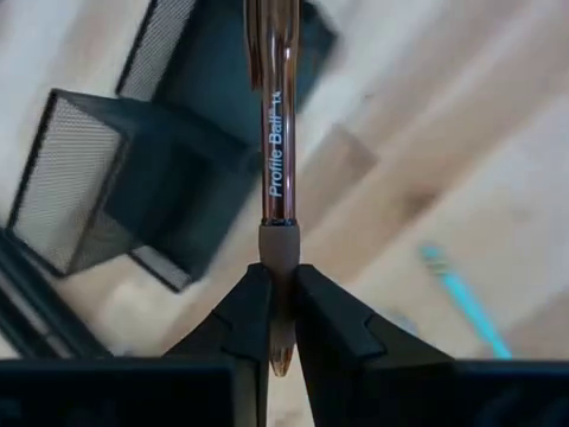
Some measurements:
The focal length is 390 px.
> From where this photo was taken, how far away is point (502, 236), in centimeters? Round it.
25
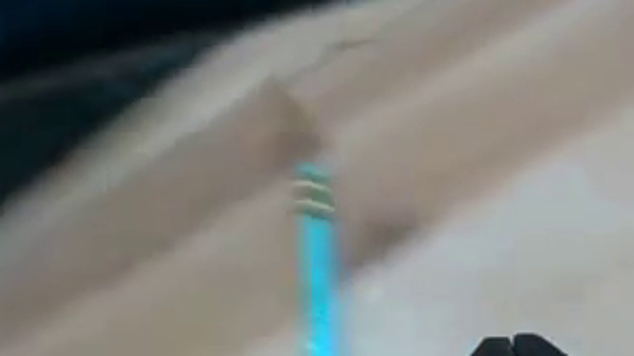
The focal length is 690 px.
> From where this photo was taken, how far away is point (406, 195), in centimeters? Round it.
21
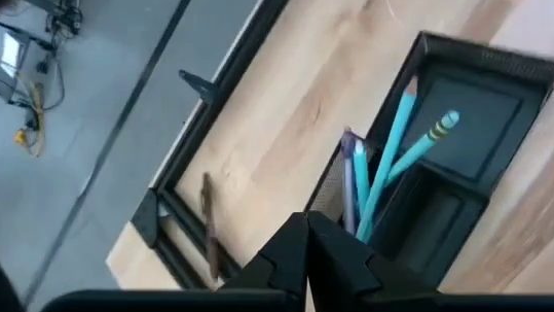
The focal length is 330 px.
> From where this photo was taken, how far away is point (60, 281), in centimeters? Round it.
208
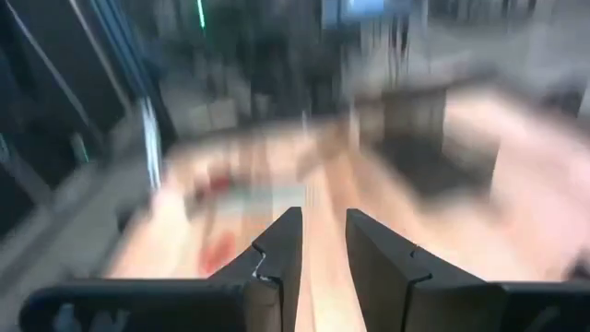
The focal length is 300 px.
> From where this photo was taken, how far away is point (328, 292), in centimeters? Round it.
31
